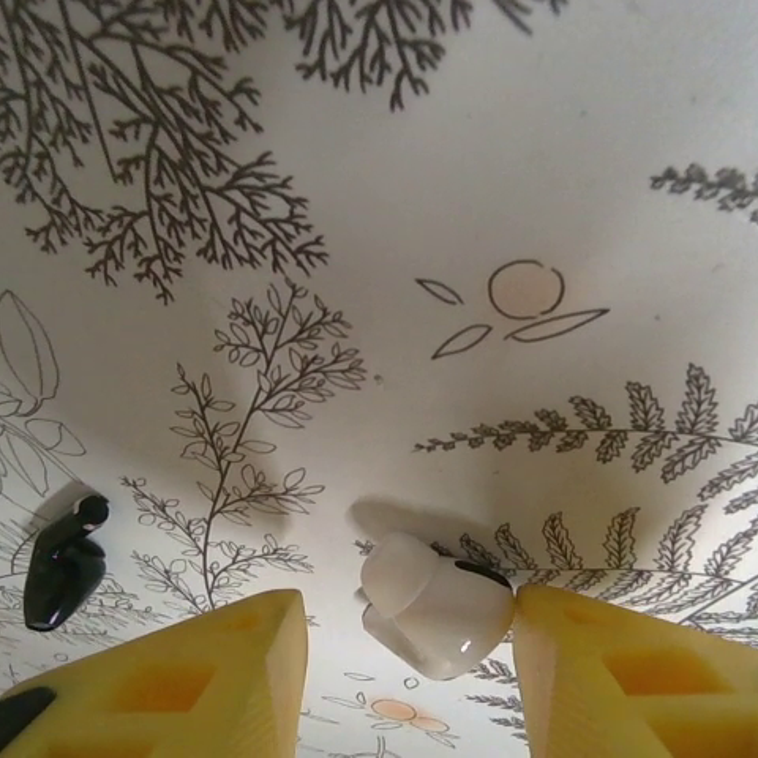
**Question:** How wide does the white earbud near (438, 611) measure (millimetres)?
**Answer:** 22 mm

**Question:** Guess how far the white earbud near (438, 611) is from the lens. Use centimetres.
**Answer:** 8.5 cm

